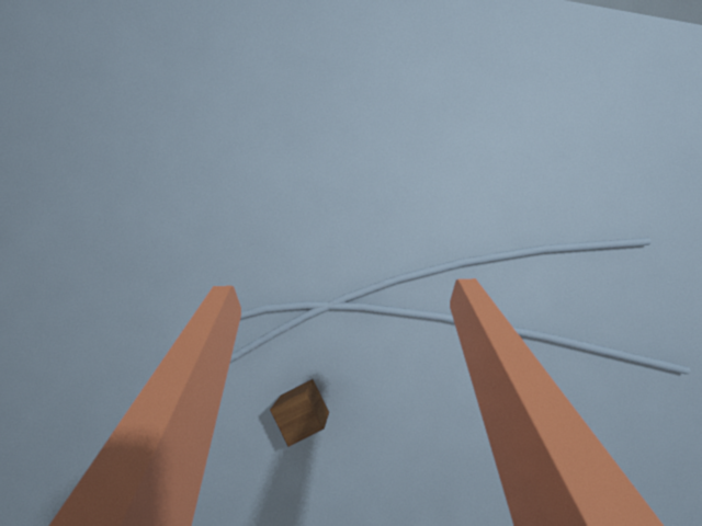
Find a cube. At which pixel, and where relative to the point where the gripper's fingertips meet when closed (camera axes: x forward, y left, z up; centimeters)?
(299, 412), offset (11.3, 3.7, -10.2)

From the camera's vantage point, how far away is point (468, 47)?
0.886 ft

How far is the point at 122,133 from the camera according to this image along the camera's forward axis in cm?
29.1

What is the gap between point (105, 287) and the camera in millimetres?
289

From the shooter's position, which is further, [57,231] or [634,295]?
[57,231]

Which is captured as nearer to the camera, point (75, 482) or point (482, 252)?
point (482, 252)

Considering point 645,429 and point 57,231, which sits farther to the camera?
point 57,231

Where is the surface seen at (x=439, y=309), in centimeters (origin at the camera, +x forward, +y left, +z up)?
(26.7, -7.4, -3.9)

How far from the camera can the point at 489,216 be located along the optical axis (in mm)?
266

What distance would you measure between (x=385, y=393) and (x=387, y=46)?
29.9 centimetres

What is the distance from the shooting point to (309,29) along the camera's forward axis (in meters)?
0.280

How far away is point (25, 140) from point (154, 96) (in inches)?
5.17

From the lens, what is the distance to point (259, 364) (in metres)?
0.277

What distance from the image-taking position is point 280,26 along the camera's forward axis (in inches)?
11.11

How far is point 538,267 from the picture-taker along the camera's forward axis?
0.262 m

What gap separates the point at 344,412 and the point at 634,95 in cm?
35.6

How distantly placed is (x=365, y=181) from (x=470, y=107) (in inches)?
4.23

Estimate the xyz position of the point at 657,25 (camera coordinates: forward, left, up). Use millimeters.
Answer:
(259, -251, 194)
